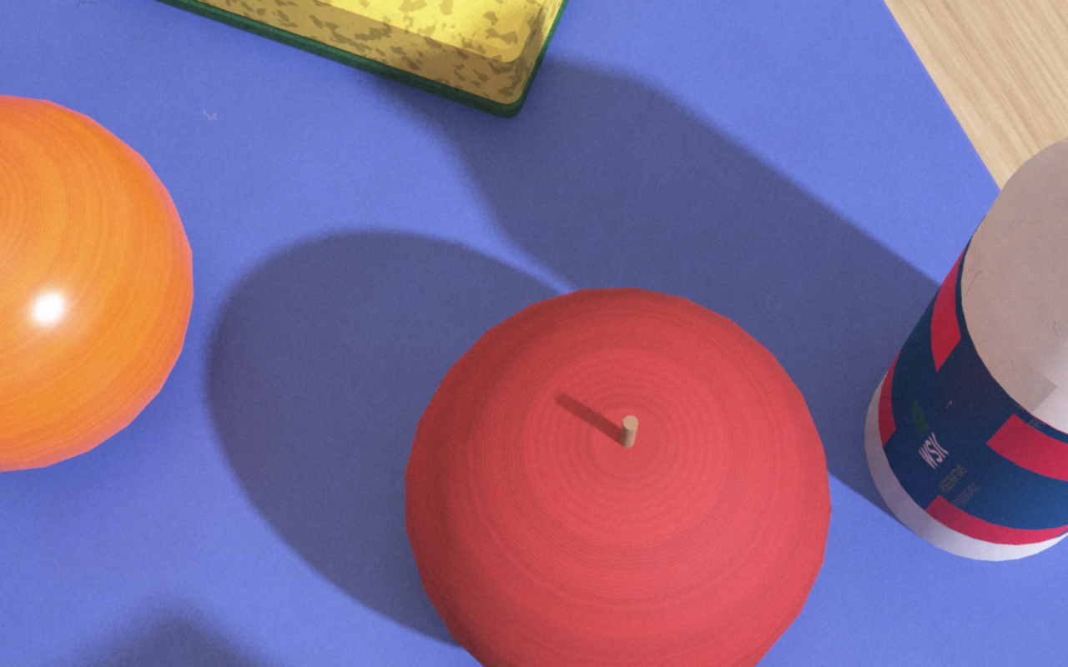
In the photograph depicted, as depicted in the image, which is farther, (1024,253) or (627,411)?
(627,411)

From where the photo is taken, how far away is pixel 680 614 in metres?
0.267

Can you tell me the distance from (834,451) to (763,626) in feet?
0.254

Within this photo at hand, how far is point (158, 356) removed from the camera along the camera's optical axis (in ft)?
1.024

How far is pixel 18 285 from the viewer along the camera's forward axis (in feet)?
0.941

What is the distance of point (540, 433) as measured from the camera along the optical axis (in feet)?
0.885

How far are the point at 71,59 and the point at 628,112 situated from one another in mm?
137

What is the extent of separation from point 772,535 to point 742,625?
0.017 metres

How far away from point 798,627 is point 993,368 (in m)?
0.092

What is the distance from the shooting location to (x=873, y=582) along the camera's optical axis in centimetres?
33.5

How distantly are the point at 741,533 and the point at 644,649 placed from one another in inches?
1.03

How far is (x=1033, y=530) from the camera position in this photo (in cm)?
31.1

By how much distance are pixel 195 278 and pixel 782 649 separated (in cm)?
15.6

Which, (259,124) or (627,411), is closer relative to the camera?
(627,411)

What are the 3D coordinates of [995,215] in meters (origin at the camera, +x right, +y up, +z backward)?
(0.076, 0.019, -0.256)

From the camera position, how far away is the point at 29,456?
0.307 metres

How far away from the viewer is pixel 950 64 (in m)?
1.135

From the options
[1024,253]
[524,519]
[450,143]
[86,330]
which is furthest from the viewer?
[450,143]

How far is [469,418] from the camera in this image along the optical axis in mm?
278

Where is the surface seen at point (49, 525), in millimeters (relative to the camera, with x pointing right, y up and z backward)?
(-105, -42, -339)

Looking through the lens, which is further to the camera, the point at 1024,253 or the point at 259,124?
the point at 259,124

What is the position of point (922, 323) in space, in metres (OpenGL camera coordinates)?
(0.075, 0.002, -0.299)

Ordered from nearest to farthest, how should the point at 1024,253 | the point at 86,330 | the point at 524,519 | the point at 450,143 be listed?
the point at 1024,253 < the point at 524,519 < the point at 86,330 < the point at 450,143
